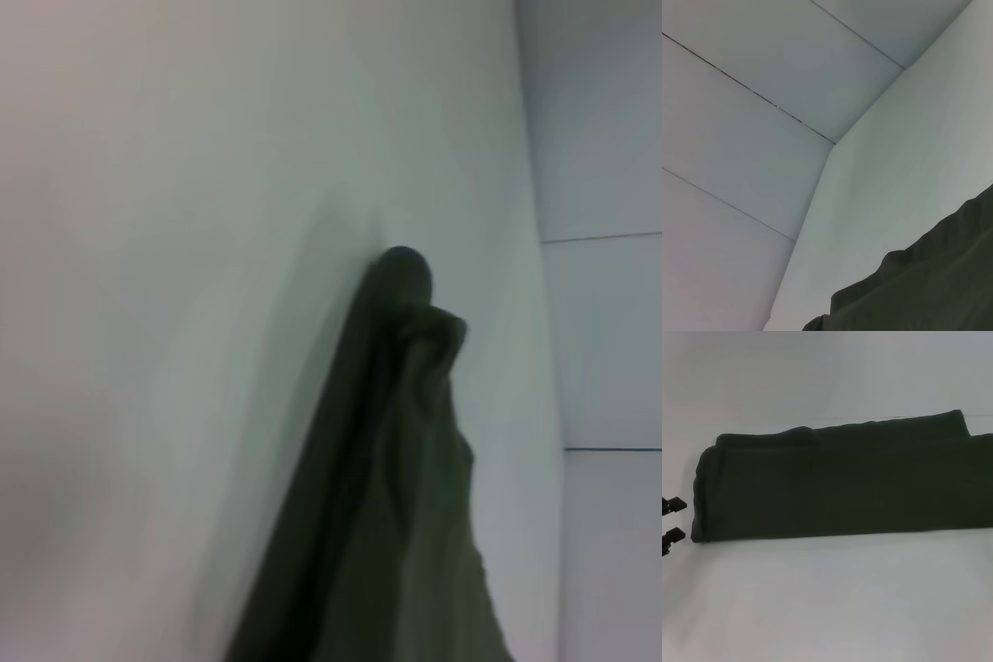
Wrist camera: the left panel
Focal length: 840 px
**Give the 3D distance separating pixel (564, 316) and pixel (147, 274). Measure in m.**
1.005 meters.

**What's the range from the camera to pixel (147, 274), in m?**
0.192 meters.

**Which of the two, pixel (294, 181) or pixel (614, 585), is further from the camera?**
Pixel (614, 585).

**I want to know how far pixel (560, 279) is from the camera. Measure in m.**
1.097 meters.

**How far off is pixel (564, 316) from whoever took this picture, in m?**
1.132 meters.

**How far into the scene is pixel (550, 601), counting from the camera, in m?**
1.021 meters.

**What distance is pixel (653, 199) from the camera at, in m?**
1.000 meters.

